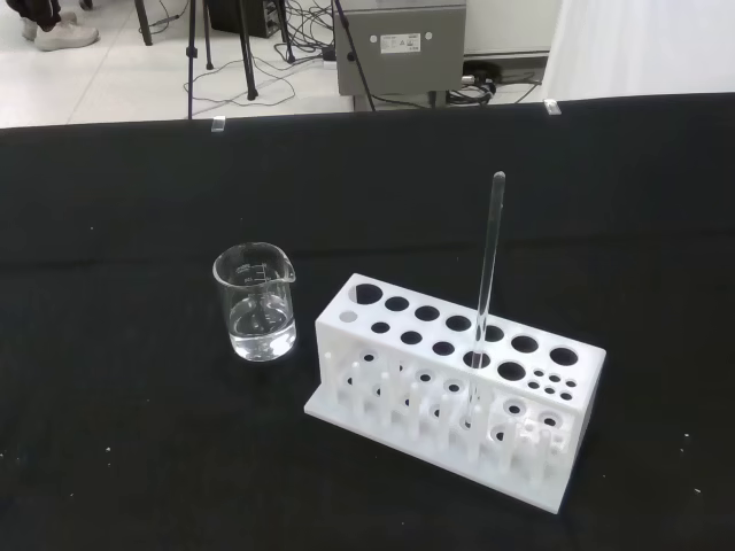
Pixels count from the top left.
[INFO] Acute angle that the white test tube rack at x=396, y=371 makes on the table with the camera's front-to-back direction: 60 deg
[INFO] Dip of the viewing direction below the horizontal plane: 40 deg
